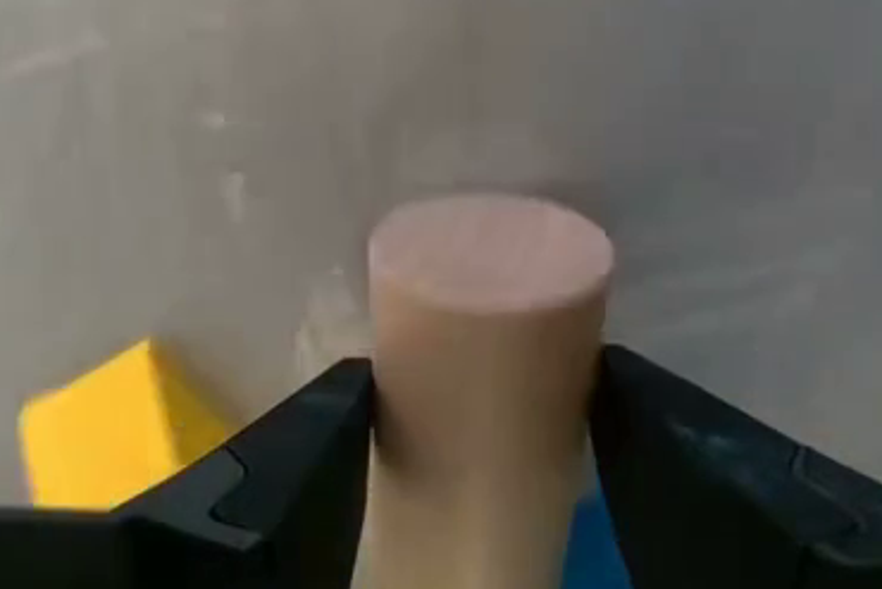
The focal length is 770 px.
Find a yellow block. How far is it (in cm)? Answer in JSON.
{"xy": [125, 425], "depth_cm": 12.2}
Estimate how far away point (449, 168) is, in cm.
11.3
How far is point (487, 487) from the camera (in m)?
0.094
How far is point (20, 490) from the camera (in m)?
0.149
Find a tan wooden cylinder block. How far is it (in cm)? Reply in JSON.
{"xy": [489, 261], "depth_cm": 9.4}
